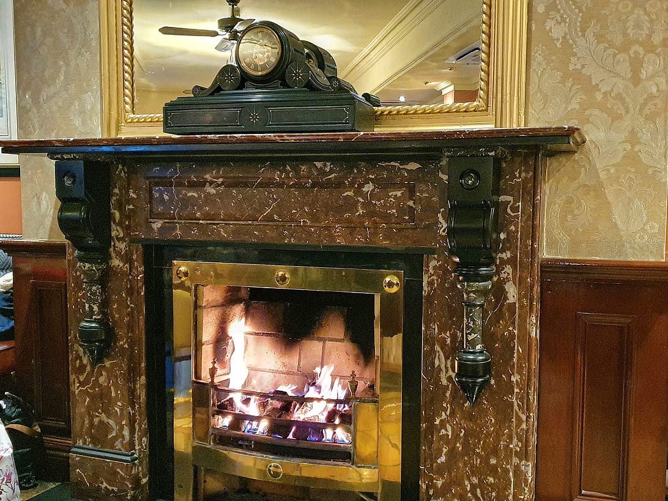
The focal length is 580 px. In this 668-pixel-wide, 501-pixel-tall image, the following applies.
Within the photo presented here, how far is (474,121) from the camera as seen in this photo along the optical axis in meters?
1.74

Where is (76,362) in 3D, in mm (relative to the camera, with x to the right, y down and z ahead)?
(-938, 410, 2186)

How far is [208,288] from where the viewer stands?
2.06m

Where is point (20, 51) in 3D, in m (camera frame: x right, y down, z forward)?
(-1.17, -0.75, 2.26)

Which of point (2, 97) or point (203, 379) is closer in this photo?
point (203, 379)

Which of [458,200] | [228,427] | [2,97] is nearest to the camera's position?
[458,200]

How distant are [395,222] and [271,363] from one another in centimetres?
72

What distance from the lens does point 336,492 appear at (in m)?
1.92

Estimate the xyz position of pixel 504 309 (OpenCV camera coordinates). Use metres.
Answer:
(0.50, 0.17, 1.65)

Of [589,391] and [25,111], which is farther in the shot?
[25,111]

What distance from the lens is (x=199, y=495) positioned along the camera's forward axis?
2096mm

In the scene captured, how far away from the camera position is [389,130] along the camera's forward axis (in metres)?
1.85

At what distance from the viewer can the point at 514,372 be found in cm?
166

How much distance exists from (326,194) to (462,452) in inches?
35.1

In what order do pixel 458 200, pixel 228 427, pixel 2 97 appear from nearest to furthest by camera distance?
pixel 458 200 → pixel 228 427 → pixel 2 97

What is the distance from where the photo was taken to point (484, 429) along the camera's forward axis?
1.70m

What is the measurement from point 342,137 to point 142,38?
101 cm

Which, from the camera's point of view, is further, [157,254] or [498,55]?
[157,254]

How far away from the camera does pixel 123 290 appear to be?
2095 millimetres

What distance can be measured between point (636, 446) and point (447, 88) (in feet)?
4.05

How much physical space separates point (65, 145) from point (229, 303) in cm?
73

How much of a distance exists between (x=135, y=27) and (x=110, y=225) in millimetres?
718

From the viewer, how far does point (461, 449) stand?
1731mm
